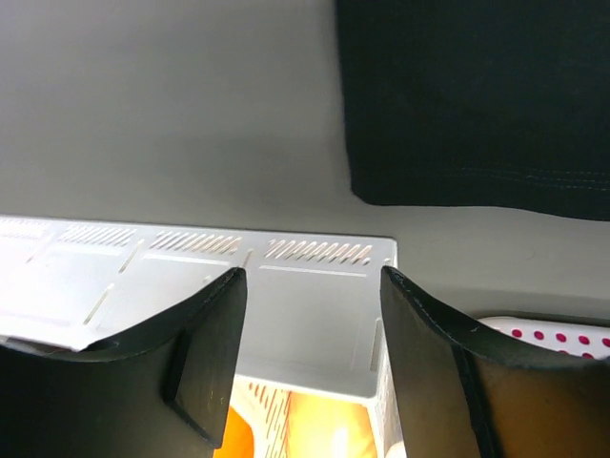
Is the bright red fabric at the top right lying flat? The fabric at the top right is very dark, close to black, not bright red.
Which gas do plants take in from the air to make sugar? Carbon dioxide
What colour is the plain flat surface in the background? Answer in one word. Grey
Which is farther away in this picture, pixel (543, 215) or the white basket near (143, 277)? the white basket near (143, 277)
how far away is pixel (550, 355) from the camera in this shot about 2.5 inches
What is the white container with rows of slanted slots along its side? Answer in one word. Basket
